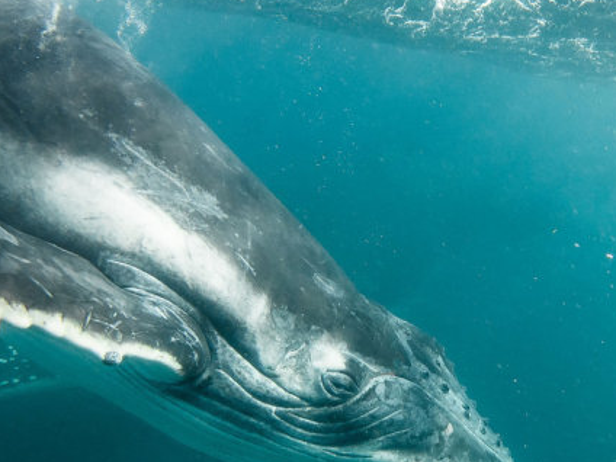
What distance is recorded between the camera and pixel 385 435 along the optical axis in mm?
4688

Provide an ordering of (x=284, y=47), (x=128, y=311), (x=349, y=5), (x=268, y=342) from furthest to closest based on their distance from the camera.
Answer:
(x=284, y=47), (x=349, y=5), (x=268, y=342), (x=128, y=311)

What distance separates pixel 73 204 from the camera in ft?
14.0

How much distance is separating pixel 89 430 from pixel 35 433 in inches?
39.1

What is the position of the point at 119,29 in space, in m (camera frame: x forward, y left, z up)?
(47.85, 13.30, 14.63)

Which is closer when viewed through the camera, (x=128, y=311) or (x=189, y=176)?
(x=128, y=311)

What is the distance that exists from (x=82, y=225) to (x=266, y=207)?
1.41 m

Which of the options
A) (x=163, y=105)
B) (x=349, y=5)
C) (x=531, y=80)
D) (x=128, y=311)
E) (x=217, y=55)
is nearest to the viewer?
(x=128, y=311)

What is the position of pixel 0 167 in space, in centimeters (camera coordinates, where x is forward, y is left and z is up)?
(443, 198, 41)

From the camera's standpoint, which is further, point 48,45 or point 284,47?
point 284,47

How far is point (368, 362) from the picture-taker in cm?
474

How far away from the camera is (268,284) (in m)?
4.48

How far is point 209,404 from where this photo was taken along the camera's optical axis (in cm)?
430

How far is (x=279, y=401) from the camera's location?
4399 millimetres

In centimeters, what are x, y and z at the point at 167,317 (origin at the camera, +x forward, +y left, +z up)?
(372, 78, -50)

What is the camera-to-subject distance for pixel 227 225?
4546 mm

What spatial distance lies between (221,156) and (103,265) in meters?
1.47

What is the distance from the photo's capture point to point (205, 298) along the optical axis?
4.24 metres

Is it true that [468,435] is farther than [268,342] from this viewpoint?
Yes

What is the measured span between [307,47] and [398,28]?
23.8 m

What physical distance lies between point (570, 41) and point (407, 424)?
2434 cm

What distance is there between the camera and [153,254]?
13.7 feet

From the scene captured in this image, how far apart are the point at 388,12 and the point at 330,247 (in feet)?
35.1
